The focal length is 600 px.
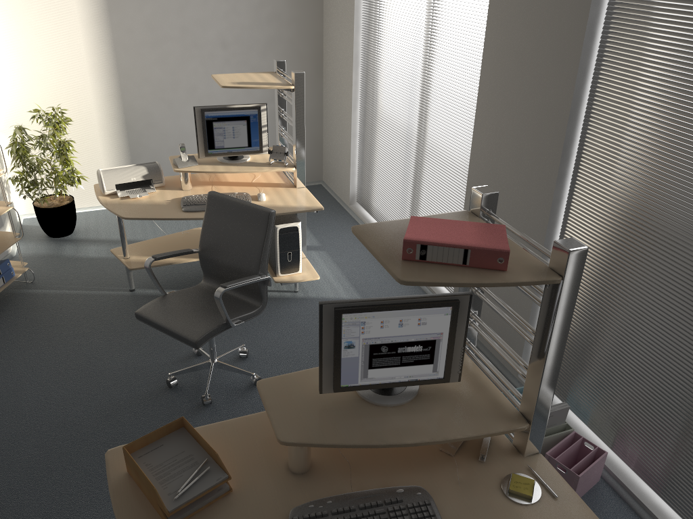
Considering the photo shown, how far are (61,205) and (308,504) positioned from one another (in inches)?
164

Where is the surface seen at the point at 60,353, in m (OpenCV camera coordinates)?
(-1.82, 0.60, 3.82)

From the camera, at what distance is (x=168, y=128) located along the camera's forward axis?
5752mm

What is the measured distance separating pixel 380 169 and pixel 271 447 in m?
3.45

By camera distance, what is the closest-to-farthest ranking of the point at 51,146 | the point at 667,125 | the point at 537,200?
the point at 667,125 → the point at 537,200 → the point at 51,146

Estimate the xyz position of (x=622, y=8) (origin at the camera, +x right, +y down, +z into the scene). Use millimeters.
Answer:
(1189, -1084, 2588)

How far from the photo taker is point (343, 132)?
577cm

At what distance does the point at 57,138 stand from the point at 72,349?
8.05ft

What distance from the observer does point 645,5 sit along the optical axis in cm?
248

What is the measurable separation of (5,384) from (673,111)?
3.76 metres

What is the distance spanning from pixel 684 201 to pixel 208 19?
4.44 meters

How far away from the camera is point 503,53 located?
329cm

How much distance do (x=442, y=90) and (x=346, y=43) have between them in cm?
165

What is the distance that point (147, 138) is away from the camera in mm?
5721

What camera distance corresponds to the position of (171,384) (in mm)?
3513

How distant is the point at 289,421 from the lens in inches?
81.2

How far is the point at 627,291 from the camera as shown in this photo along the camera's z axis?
9.19ft

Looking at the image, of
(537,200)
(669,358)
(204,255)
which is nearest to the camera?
(669,358)

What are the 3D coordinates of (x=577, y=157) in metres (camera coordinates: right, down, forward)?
(1.14, -0.50, 2.97)

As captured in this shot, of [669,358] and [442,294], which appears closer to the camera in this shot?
[442,294]

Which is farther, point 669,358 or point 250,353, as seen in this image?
point 250,353

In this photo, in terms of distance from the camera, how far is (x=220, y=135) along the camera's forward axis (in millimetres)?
4328
